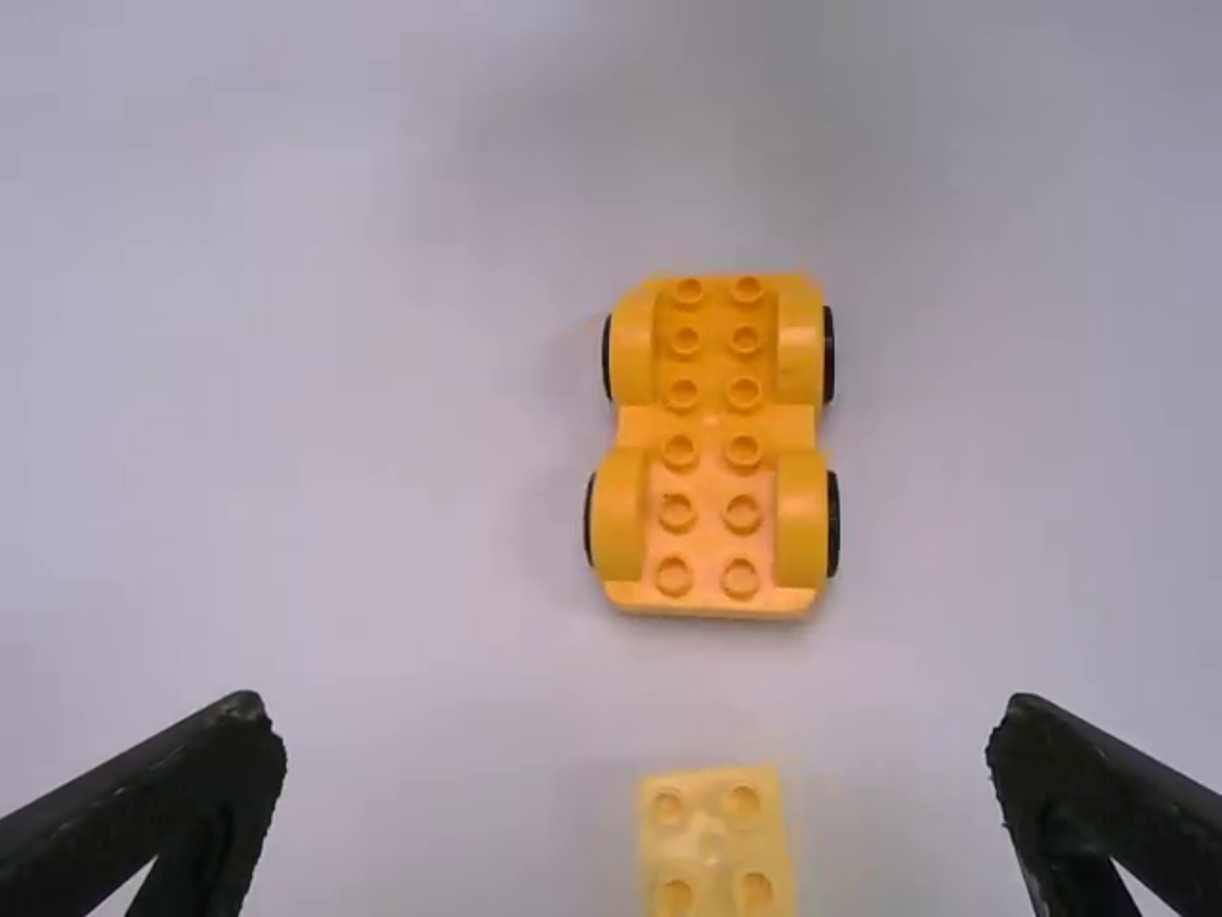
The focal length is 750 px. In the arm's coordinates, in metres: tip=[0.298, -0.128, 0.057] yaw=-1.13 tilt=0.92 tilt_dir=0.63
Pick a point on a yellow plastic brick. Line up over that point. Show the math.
Yellow plastic brick: pixel (715, 858)
Where the gripper would land: (715, 767)
Offset right in the picture ≈ -0.001 m
Offset up in the picture ≈ -0.017 m
Picture right, in the arm's axes = (cos(yaw), sin(yaw)) = (cos(-1.13), sin(-1.13)) = (0.427, -0.904)
Picture up, in the arm's axes = (-sin(yaw), cos(yaw)) = (0.904, 0.427)
Move = offset right × picture right + offset up × picture up = -0.001 × (0.427, -0.904) + (-0.017) × (0.904, 0.427) = (-0.016, -0.006) m
Target = tip + move = (0.298, -0.128) + (-0.016, -0.006) = (0.282, -0.134) m
Distance to move = √((-0.016)² + (-0.006)²) = 0.017 m
Already lined up (within 0.02 m)? 0.017 < 0.02, so yes
